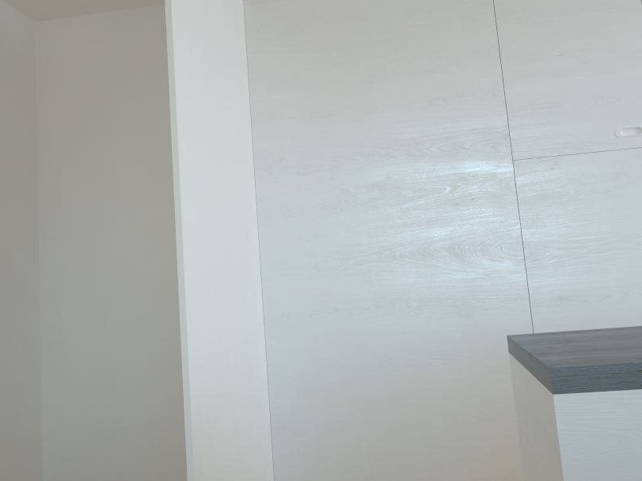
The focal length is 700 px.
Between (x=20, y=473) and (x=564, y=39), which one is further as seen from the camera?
(x=20, y=473)

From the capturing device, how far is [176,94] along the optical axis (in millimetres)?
2108

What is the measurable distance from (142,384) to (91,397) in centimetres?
28

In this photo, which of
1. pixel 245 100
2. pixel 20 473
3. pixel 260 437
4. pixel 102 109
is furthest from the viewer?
pixel 102 109

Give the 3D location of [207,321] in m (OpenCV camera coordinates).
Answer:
(-0.36, 0.25, 2.26)

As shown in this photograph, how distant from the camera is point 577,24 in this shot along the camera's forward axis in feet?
9.41

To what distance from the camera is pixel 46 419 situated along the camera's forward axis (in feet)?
12.4

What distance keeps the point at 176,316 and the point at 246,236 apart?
3.49 feet

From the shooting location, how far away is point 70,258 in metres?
3.80

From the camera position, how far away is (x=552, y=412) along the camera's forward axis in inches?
44.6

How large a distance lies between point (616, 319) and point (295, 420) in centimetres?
135

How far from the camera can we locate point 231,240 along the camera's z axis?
102 inches

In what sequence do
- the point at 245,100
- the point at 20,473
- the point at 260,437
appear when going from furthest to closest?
the point at 20,473 → the point at 245,100 → the point at 260,437

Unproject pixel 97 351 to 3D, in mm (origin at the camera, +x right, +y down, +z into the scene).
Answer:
(-1167, 577, 3752)

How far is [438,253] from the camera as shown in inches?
115

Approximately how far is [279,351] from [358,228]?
61 centimetres

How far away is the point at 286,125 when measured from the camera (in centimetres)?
303

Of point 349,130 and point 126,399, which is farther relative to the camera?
point 126,399

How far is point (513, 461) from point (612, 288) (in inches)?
31.0

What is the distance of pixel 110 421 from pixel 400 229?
189 centimetres

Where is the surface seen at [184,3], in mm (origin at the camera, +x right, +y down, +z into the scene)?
(-449, -779, 2253)

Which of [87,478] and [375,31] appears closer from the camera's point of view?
[375,31]

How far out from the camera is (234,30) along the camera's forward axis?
289 cm
